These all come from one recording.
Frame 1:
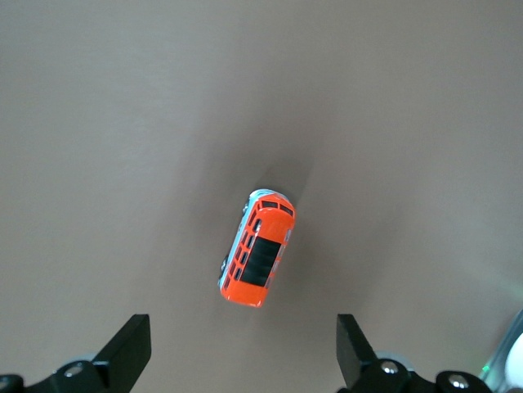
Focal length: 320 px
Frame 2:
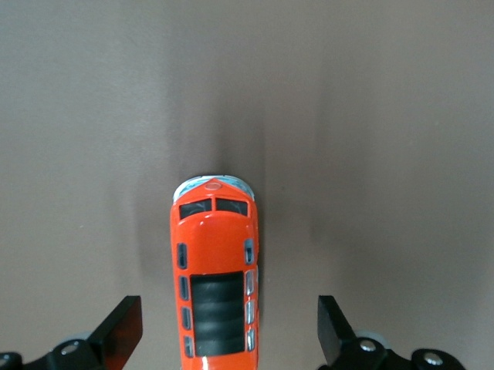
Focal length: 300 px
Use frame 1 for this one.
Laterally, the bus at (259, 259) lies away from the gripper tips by 0.005 meters to the right.
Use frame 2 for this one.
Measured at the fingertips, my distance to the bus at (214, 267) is 0.025 meters.
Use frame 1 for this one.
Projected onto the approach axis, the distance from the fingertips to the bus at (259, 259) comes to 0.159 meters.
